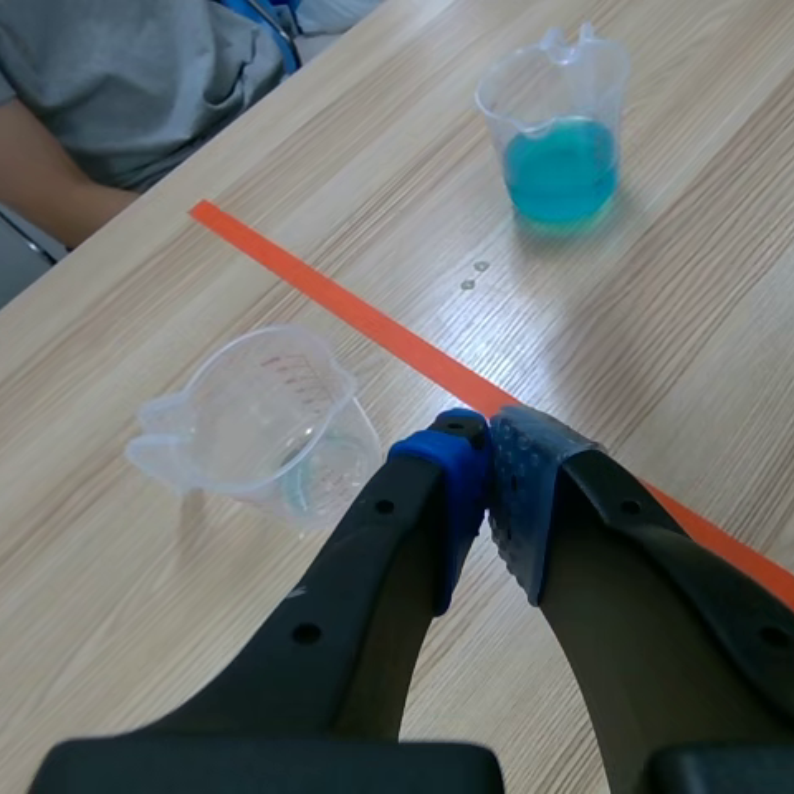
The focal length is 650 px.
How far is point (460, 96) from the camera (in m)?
0.551
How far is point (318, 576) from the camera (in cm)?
7.7
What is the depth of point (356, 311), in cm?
45.4
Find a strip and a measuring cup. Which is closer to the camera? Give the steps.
Strip: pixel (473, 389), depth ≈ 40.0 cm
Measuring cup: pixel (551, 98), depth ≈ 44.8 cm
Compare the depths: 40.0 < 44.8
Closer to the camera: strip
